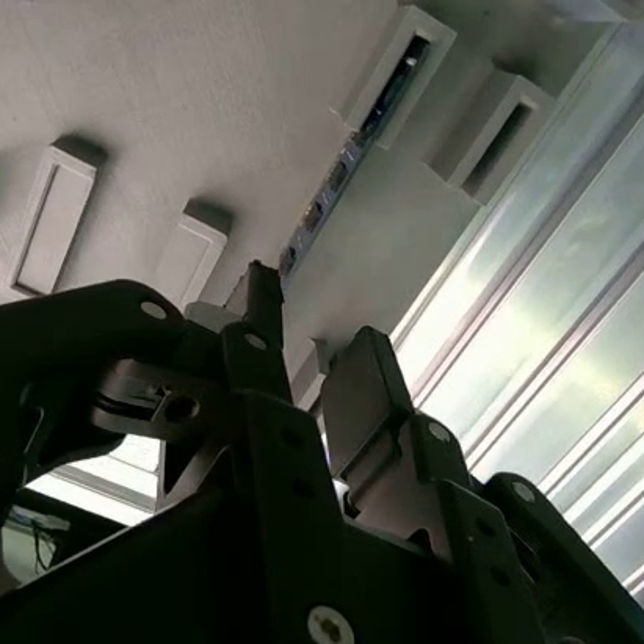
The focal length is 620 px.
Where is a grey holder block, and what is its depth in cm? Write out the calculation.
Pixel: (69, 165)
Opposite edges: (27, 208), (77, 227)
Apparent size = √((77 − 27)² + (227 − 208)²) = 53 px
Physical size ≈ 1.7 cm
Distance = focal length × physical size / apparent size = 620 × 1.7 / 53 = 19.9 cm
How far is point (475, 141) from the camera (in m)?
0.180
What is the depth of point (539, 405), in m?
0.258
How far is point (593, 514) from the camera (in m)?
0.287
